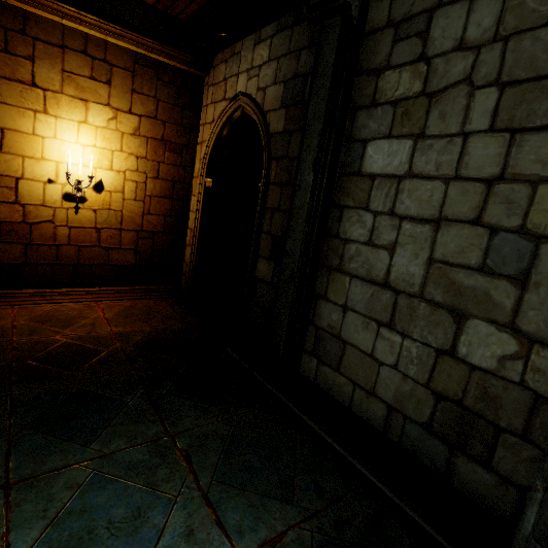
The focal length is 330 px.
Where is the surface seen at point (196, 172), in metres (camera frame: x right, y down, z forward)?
(-1.63, -2.12, 6.66)

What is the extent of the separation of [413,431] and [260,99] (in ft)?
15.5

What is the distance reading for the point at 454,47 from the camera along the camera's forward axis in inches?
112

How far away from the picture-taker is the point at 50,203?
5.33 metres

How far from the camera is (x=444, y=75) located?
9.54 feet

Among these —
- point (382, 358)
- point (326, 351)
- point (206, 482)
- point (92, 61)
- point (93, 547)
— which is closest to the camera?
point (93, 547)

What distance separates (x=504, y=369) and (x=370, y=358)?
1.18 m

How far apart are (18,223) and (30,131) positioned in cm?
148

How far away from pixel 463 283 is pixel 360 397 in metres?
1.61

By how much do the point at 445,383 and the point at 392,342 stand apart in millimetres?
553

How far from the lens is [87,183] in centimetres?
558

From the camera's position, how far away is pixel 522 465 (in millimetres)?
2573

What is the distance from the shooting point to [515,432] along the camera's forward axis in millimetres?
2601

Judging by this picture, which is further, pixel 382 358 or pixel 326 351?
pixel 326 351

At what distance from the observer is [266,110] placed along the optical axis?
4816 mm

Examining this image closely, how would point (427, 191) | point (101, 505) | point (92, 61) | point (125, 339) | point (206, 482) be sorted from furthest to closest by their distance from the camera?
1. point (92, 61)
2. point (125, 339)
3. point (427, 191)
4. point (206, 482)
5. point (101, 505)

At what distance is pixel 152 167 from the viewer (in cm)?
619

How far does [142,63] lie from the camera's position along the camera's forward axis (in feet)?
18.3

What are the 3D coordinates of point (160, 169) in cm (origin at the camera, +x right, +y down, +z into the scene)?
(-226, -208, 629)

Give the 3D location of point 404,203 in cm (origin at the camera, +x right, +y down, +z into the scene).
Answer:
(125, -69, 323)

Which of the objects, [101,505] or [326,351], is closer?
[101,505]

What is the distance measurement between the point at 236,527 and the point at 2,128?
602cm

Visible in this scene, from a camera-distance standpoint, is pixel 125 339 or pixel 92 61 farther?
pixel 92 61
